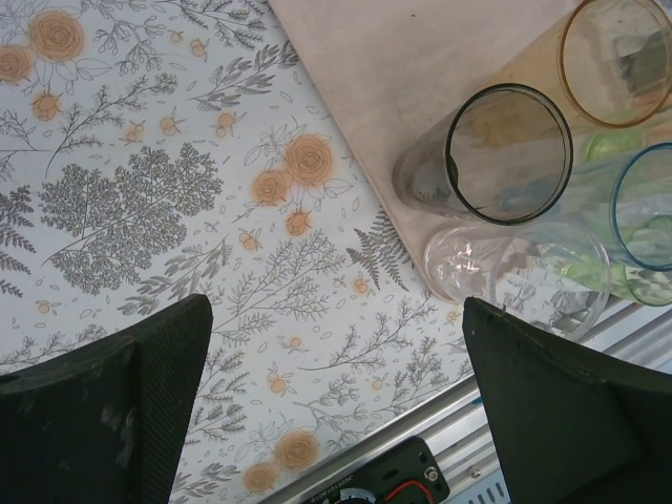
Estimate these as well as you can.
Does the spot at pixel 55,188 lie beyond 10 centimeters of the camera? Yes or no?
Yes
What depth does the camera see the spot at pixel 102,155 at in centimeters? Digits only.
33.5
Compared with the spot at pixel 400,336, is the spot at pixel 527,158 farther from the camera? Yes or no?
No
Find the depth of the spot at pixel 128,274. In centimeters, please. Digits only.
34.5
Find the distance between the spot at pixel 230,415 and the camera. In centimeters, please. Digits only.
36.9
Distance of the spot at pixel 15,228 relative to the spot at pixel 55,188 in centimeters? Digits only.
4.5
